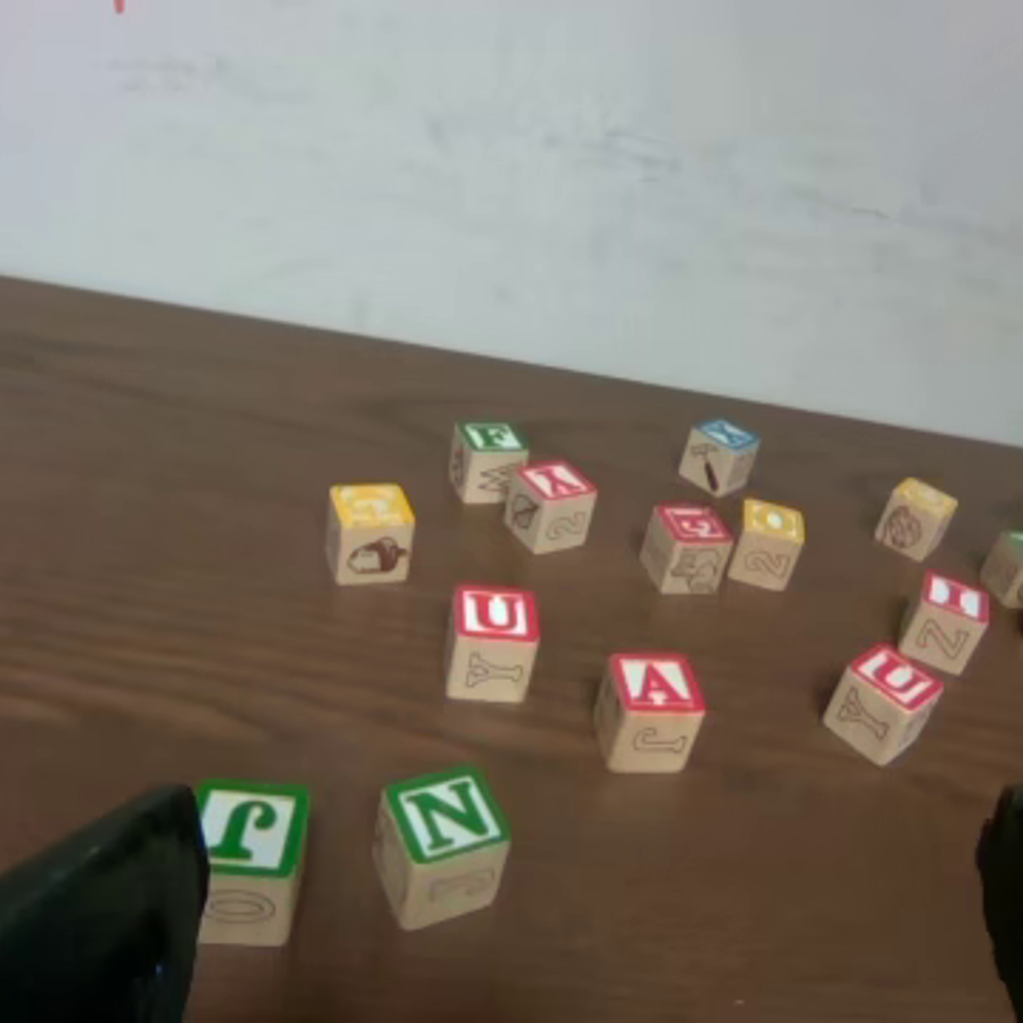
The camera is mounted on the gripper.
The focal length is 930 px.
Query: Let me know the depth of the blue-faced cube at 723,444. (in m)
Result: 0.504 m
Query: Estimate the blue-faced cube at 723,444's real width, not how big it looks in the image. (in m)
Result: 0.039 m
